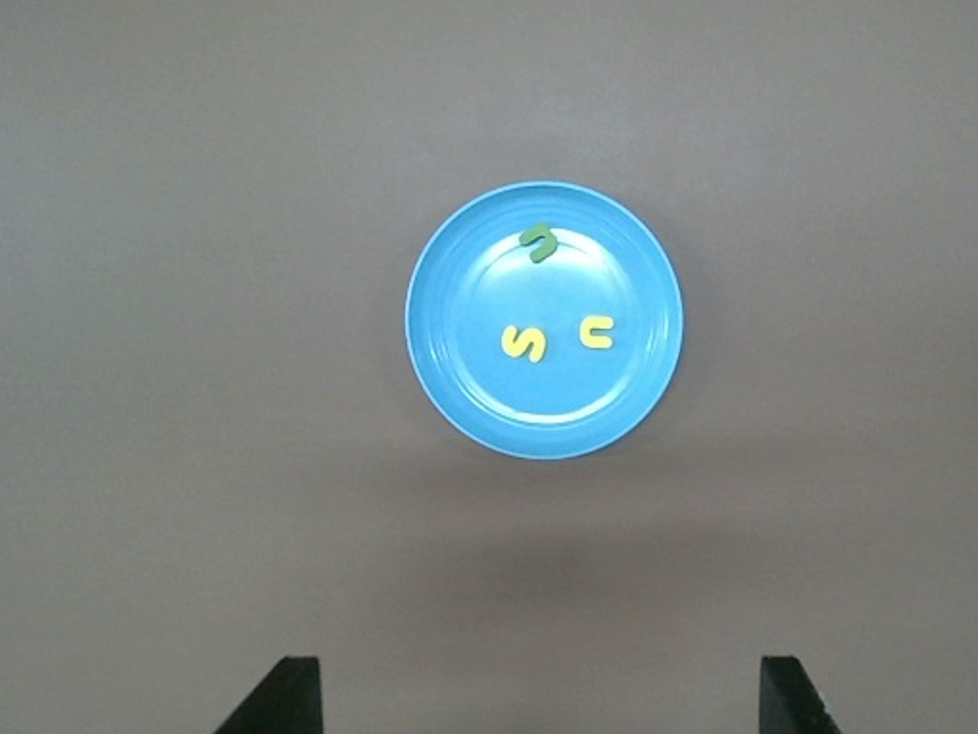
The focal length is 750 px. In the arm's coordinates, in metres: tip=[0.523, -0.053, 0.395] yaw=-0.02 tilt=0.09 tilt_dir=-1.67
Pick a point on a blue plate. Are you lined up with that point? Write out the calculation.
Blue plate: pixel (542, 306)
Spot straight below the gripper: (579, 383)
Offset right in the picture ≈ -0.025 m
Offset up in the picture ≈ 0.057 m
Picture right, in the arm's axes = (cos(yaw), sin(yaw)) = (cos(-0.02), sin(-0.02)) = (1.000, -0.020)
Picture up, in the arm's axes = (-sin(yaw), cos(yaw)) = (0.020, 1.000)
Move = offset right × picture right + offset up × picture up = -0.025 × (1.000, -0.020) + 0.057 × (0.020, 1.000) = (-0.024, 0.058) m
New position = tip + move = (0.523, -0.053) + (-0.024, 0.058) = (0.499, 0.005) m
Distance to move = √((-0.024)² + 0.058²) = 0.063 m
Lined up (within 0.02 m)? 0.063 ≥ 0.02, so no
